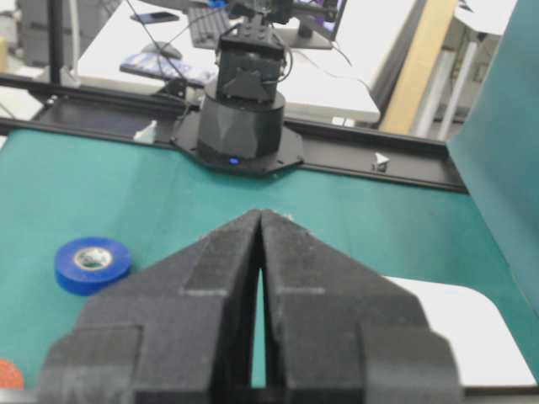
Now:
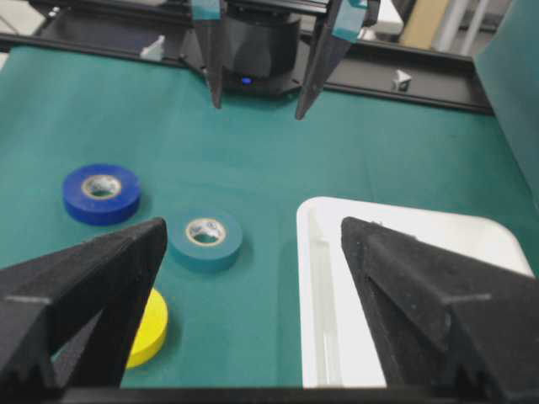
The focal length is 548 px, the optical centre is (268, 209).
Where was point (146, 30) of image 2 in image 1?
[140, 117]
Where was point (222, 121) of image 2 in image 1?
[211, 198]
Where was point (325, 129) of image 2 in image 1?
[309, 206]
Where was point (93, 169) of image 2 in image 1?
[85, 242]
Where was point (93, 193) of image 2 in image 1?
[84, 264]
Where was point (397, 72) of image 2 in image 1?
[376, 155]
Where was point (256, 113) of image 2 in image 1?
[243, 191]
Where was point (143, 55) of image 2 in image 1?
[136, 138]
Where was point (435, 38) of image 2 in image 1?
[412, 128]
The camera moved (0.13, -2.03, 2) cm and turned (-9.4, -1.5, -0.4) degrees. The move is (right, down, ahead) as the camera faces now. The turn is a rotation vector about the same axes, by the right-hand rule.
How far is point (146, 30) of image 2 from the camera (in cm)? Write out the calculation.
In image 1: (140, 117)
Lens distortion: small
Corrected for the turn = (140, 117) rotated by (9.4, 1.5, 0.4) degrees = (151, 21)
Shift in y = 21 - 30 = -9 px, too small to triangulate
Depth by eye: about 82.3 cm
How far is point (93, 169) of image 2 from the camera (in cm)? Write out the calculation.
In image 1: (85, 242)
Lens distortion: small
Corrected for the turn = (85, 242) rotated by (9.4, 1.5, 0.4) degrees = (100, 151)
Shift in y = 151 - 169 = -18 px
Pixels from centre = 151 - 209 = -58 px
Depth = (focal length * move down - pixels from centre * move ahead) / shift = (548 * (-2.03) - (-58) * 2) / (-18) = (-1112.44 - (-116)) / (-18) = -996.44 / (-18) = 55.4 cm
